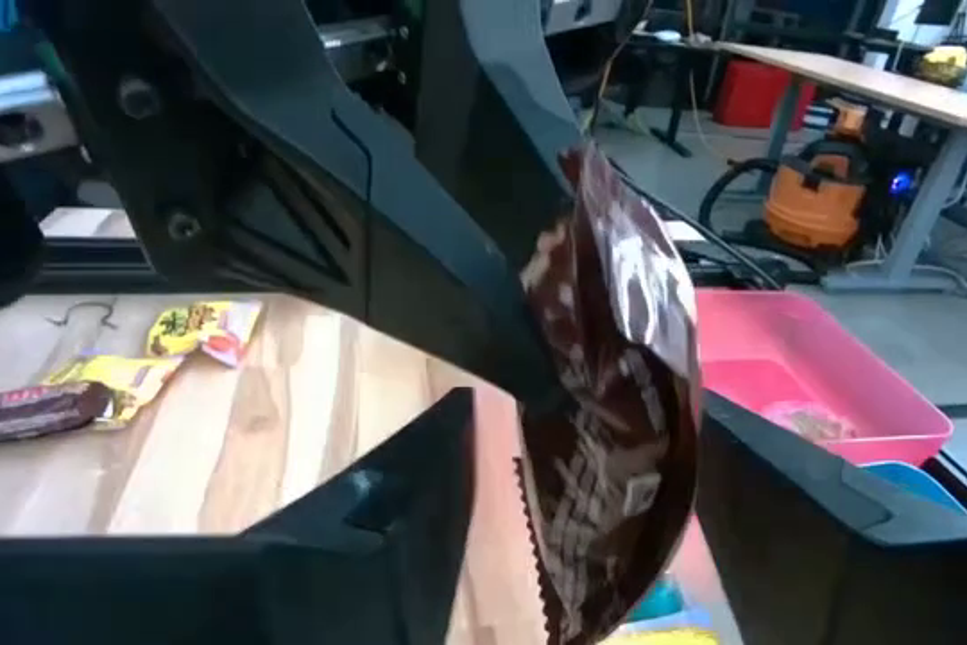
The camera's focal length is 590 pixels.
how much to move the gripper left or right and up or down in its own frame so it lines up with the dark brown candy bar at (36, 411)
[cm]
Left by 32.1 cm, down by 12.3 cm
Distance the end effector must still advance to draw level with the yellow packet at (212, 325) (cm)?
33.4 cm
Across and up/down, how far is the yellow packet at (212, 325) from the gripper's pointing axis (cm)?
Left by 26.9 cm, down by 11.0 cm
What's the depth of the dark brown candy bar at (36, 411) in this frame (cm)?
35.9 cm
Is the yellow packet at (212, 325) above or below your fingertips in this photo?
Above
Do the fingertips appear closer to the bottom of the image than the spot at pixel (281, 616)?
No
